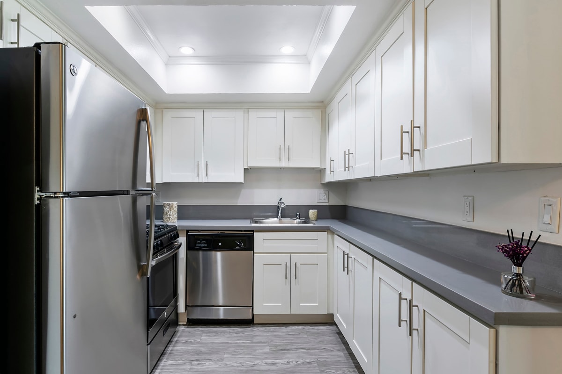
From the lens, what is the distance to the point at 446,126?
102cm

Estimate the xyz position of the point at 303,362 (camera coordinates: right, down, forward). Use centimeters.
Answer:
(15, 122, 196)

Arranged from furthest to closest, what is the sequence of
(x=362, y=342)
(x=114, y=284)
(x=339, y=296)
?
(x=339, y=296)
(x=362, y=342)
(x=114, y=284)

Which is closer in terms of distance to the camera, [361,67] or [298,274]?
[361,67]

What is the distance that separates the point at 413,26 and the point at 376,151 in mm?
636

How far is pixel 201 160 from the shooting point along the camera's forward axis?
2832 millimetres

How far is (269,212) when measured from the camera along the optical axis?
309 cm

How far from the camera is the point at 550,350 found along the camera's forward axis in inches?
29.8

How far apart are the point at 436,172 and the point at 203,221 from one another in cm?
213

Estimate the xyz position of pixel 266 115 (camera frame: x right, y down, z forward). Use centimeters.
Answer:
(-14, -73, 285)

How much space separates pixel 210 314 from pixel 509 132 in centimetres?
246

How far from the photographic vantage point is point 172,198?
3.05 meters

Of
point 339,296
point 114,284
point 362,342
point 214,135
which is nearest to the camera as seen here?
point 114,284

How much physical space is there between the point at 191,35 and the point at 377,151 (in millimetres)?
1699

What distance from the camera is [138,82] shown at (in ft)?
7.57

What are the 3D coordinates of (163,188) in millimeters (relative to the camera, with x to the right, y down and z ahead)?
(-1277, 13, 3049)

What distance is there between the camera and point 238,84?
259 centimetres

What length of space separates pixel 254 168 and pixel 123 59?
1.47m

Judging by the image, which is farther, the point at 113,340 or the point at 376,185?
the point at 376,185

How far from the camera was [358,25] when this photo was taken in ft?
5.11

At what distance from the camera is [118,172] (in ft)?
3.94

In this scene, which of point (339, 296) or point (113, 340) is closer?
point (113, 340)

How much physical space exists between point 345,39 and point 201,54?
142 cm
